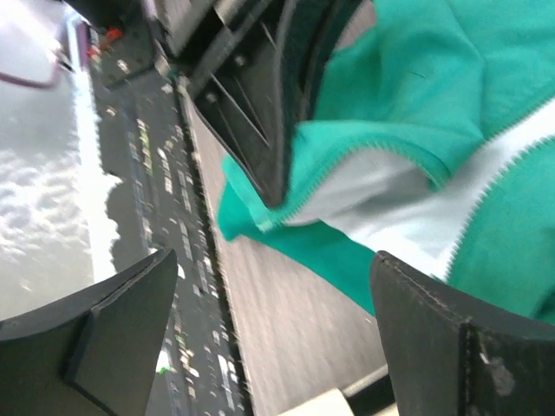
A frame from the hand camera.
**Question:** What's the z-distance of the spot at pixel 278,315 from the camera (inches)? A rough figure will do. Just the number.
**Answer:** 12

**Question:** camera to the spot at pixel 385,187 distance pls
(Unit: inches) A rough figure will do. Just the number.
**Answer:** 9

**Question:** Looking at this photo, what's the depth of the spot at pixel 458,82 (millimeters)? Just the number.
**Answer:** 235

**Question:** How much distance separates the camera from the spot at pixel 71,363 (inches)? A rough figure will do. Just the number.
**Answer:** 3

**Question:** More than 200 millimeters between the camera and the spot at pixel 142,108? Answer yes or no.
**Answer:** yes

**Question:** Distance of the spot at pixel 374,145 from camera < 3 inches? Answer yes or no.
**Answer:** no

